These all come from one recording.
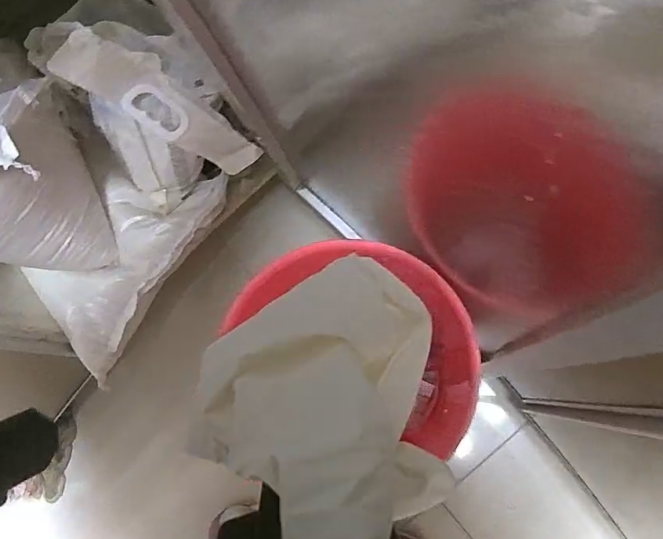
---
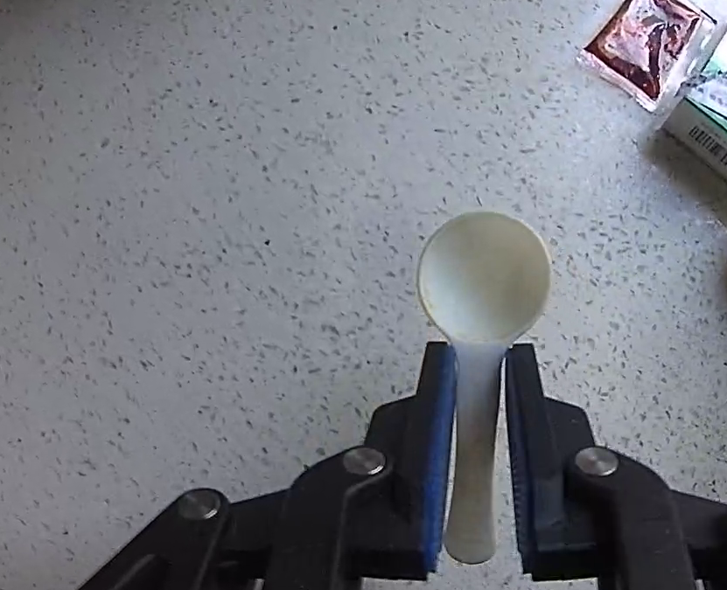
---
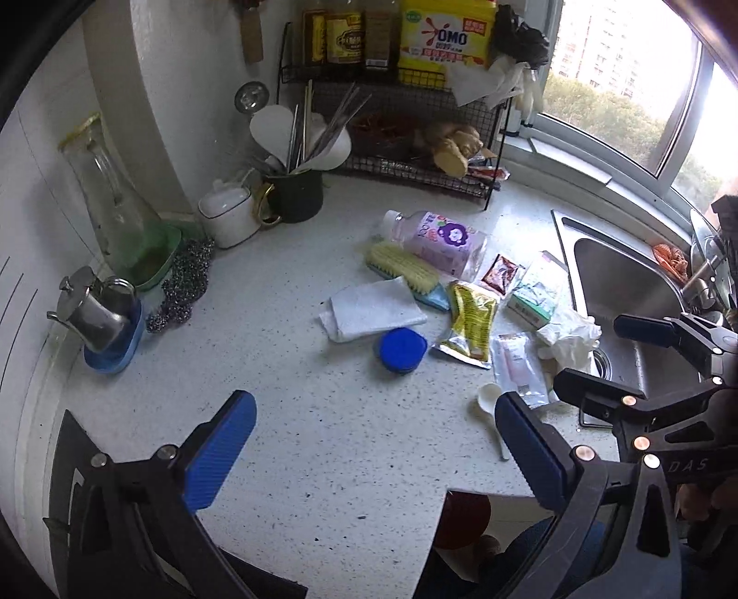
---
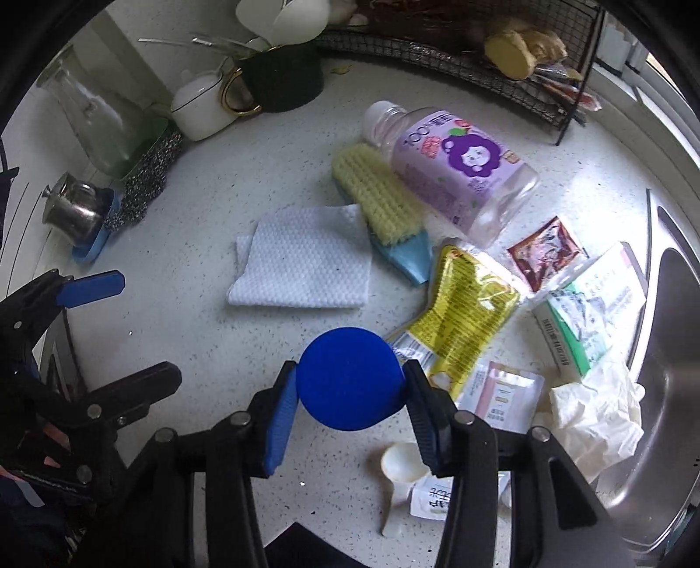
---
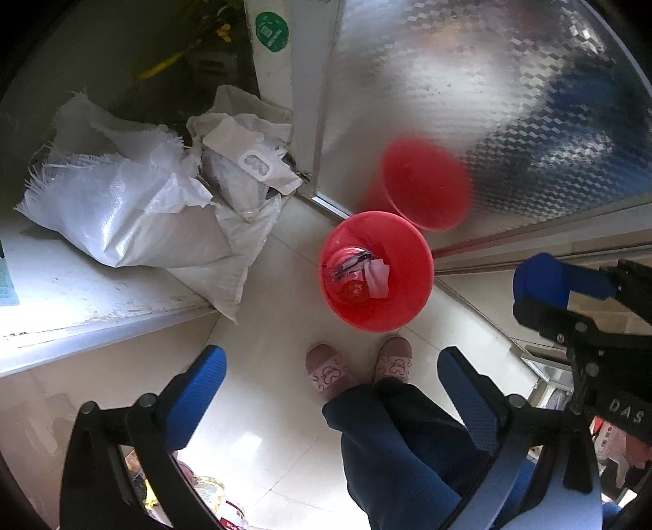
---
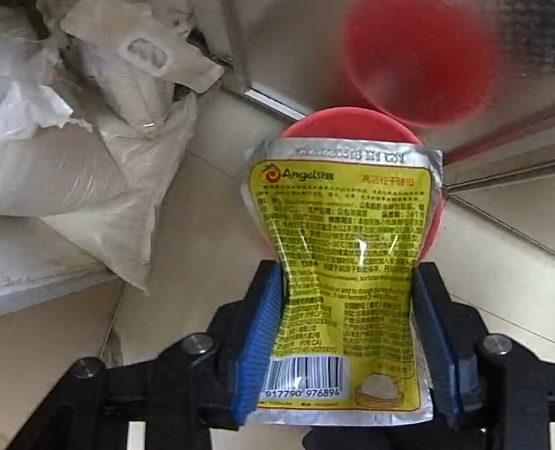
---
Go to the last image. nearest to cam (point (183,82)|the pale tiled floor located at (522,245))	Point (183,82).
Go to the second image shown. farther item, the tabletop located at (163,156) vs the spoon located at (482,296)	The tabletop.
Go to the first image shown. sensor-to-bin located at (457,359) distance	0.374 m.
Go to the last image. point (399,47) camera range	0.269 m.
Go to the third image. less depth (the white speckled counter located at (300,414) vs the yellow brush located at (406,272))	The white speckled counter.
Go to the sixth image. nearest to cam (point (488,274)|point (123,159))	Point (123,159).
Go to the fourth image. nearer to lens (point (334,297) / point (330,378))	Point (330,378).
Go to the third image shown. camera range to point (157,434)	0.214 m.
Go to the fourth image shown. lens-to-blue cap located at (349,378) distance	0.100 m.
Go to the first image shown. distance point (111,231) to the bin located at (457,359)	0.394 m.
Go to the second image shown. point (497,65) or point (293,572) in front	Point (293,572).
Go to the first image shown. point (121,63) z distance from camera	0.363 m.
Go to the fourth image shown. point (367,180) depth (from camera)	0.188 m.
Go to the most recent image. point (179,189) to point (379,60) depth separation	0.343 m.
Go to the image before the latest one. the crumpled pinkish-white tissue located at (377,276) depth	0.606 m.
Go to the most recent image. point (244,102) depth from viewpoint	0.645 m.
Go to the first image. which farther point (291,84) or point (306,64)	Point (291,84).
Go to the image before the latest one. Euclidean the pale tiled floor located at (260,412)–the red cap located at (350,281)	0.454 m.
